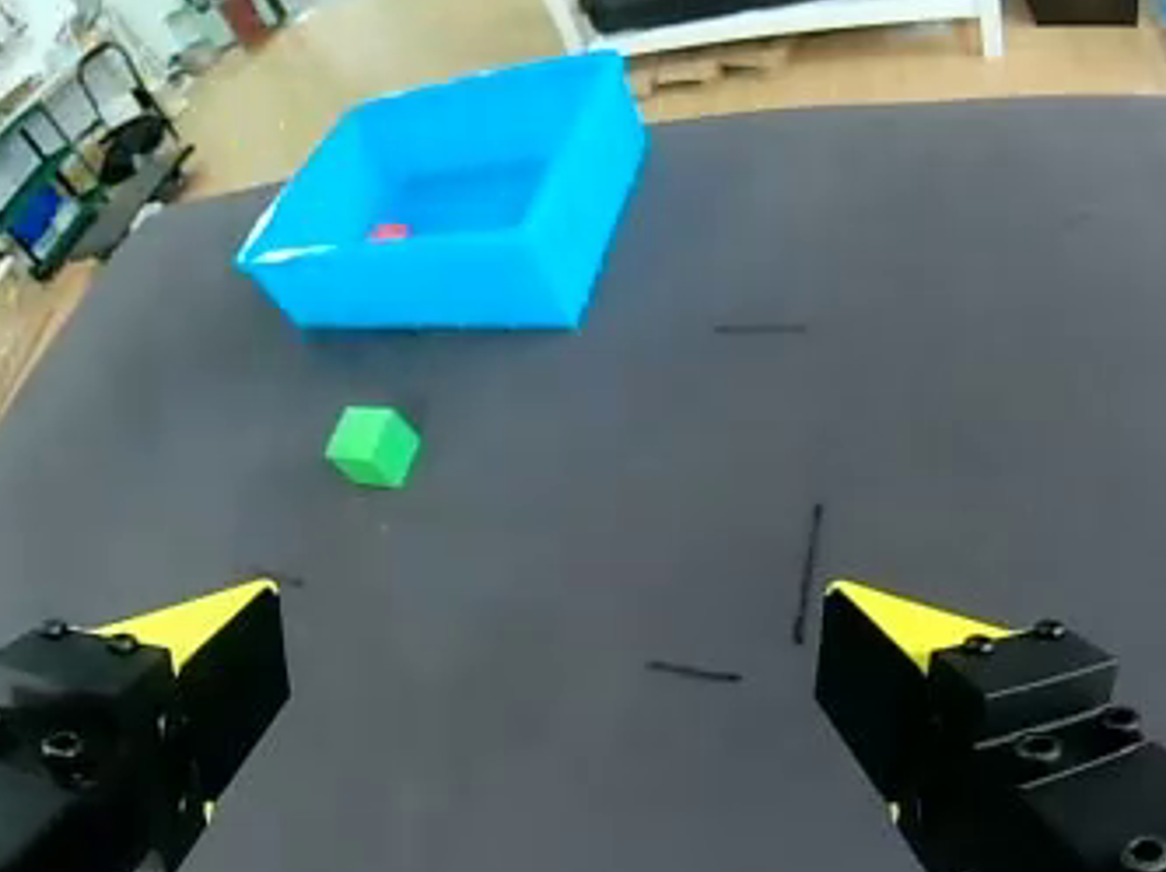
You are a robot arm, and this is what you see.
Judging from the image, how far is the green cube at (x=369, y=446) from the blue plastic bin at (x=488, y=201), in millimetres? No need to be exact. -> 212 millimeters.
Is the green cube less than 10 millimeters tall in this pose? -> No.
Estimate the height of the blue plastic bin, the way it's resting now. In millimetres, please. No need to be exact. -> 73 millimeters.
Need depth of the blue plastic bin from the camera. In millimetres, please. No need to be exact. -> 499 millimeters.
